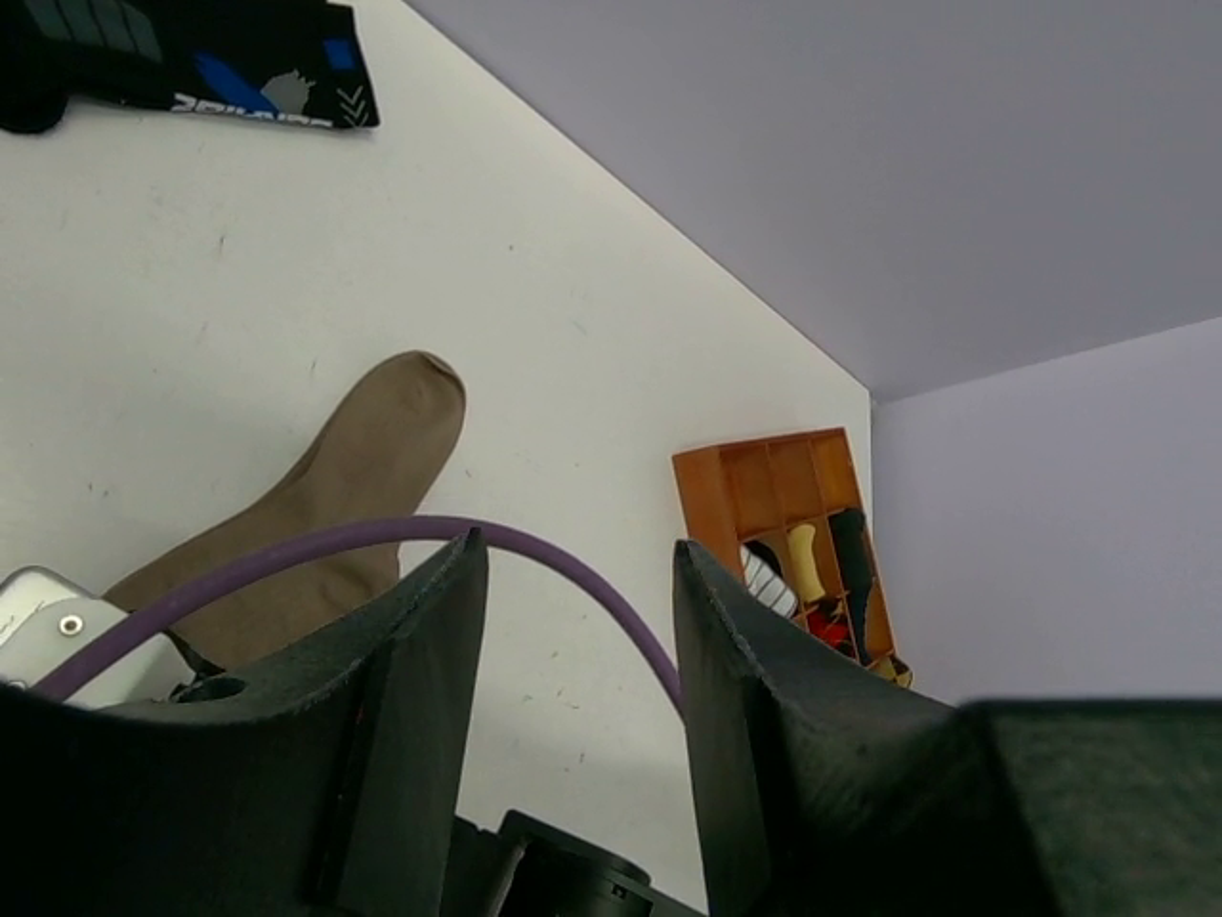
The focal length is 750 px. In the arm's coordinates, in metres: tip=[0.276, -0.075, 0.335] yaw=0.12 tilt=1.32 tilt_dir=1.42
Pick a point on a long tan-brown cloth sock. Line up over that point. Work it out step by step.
Long tan-brown cloth sock: pixel (375, 459)
Going straight down, the gripper lands at: (123, 641)
Gap right in the picture: about 0.116 m
Gap up in the picture: about 0.122 m
Picture right, in the arm's axes = (cos(yaw), sin(yaw)) = (cos(0.12), sin(0.12)) = (0.993, 0.120)
Picture up, in the arm's axes = (-sin(yaw), cos(yaw)) = (-0.120, 0.993)
Move = gap right * picture right + gap up * picture up = 0.116 * (0.993, 0.120) + 0.122 * (-0.120, 0.993) = (0.101, 0.135) m
Target = tip + move = (0.276, -0.075) + (0.101, 0.135) = (0.377, 0.060) m
Distance to move = sqrt(0.101^2 + 0.135^2) = 0.169 m
Already lined up (within 0.02 m)? 0.169 >= 0.02, so no
